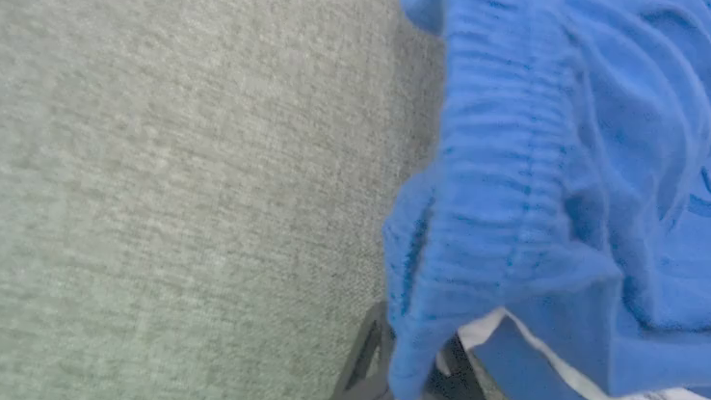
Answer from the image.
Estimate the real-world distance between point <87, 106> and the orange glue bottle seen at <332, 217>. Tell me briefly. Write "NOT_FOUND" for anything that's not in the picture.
NOT_FOUND

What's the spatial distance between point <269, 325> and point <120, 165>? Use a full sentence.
Measured in 3D, the distance from point <269, 325> to point <120, 165> is 4.2 cm.

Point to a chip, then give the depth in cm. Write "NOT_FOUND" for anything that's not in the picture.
NOT_FOUND

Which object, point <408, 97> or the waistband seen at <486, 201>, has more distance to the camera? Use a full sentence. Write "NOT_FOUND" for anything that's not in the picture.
Checking point <408, 97> against the waistband seen at <486, 201>, the farther from the camera turns out to be point <408, 97>.

